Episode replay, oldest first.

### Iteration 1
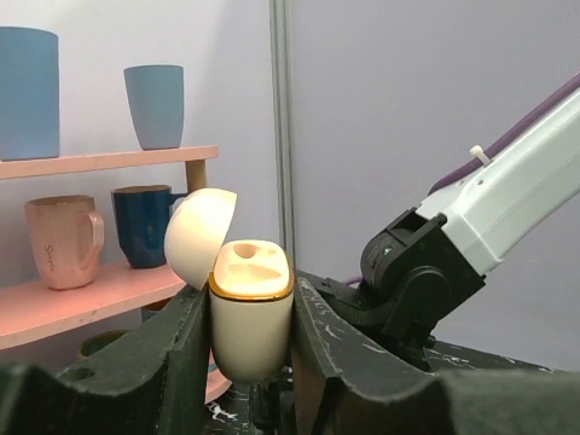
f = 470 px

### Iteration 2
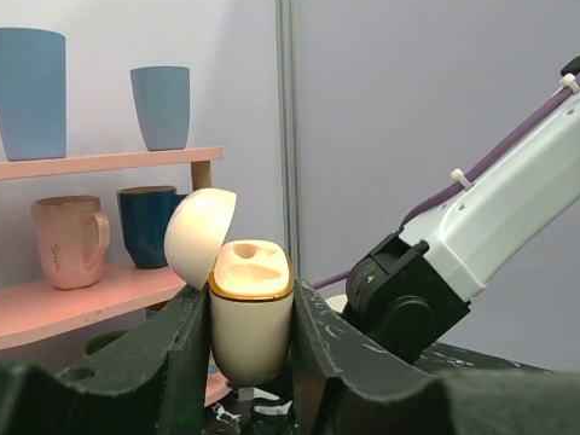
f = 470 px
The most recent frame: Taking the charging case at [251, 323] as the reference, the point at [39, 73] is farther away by 34.8 centimetres.
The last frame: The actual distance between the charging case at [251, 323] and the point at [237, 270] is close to 1.5 centimetres.
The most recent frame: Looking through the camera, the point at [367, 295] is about 33.0 centimetres away.
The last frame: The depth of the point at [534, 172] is 32.6 centimetres.
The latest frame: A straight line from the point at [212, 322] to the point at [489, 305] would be 82.7 centimetres long.
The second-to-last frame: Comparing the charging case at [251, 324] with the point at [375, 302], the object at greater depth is the point at [375, 302].
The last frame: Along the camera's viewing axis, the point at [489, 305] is 84.9 centimetres out.
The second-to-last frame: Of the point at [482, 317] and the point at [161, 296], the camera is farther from the point at [482, 317].
